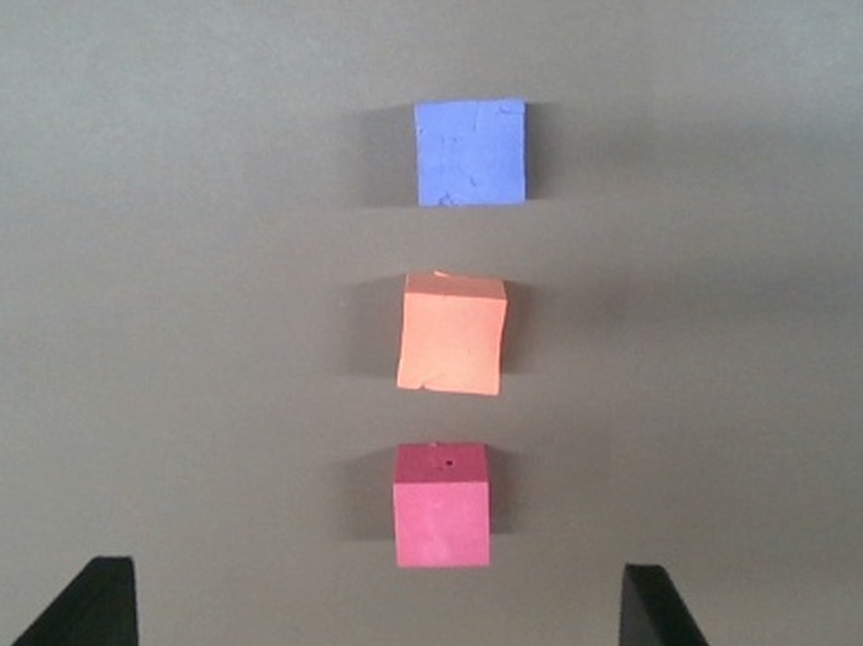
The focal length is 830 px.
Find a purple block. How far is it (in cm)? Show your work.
Position in the image: (470, 141)
Edges: (417, 153), (523, 153)
Size in pixels = 523 - 417 = 106 px
Real size ~ 6.0 cm
Distance = focal length * real size / size in pixels = 830 * 6.0 / 106 = 47.0 cm
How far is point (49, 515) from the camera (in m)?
0.585
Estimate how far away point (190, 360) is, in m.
0.559
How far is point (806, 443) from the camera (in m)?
0.570
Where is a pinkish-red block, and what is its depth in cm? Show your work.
Position in the image: (441, 491)
Edges: (442, 445), (442, 566)
Size in pixels = 566 - 445 = 121 px
Real size ~ 7.8 cm
Distance = focal length * real size / size in pixels = 830 * 7.8 / 121 = 53.5 cm
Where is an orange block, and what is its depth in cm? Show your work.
Position in the image: (455, 313)
Edges: (447, 389), (457, 277)
Size in pixels = sqrt((457 - 447)**2 + (389 - 277)**2) = 112 px
Real size ~ 7.0 cm
Distance = focal length * real size / size in pixels = 830 * 7.0 / 112 = 51.9 cm
